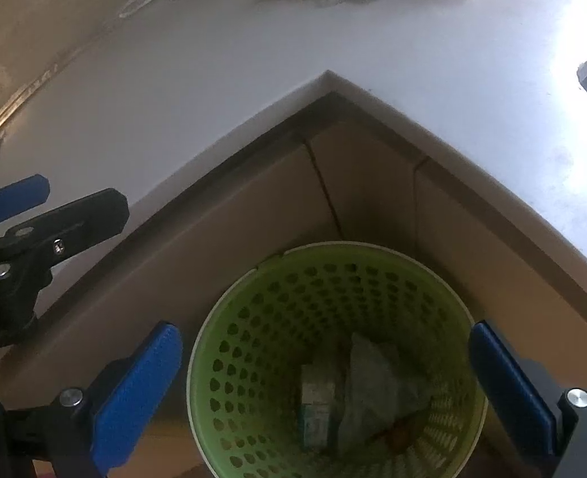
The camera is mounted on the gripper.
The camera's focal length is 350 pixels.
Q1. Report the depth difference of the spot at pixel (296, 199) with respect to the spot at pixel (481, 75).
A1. approximately 127 mm

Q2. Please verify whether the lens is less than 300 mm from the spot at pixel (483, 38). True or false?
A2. true

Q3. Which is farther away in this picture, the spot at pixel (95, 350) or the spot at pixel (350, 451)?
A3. the spot at pixel (350, 451)

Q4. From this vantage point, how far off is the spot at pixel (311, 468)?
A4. approximately 363 mm

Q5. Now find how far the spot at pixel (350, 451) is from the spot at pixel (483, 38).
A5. approximately 491 mm

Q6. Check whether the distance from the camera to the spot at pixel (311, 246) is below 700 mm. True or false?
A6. true

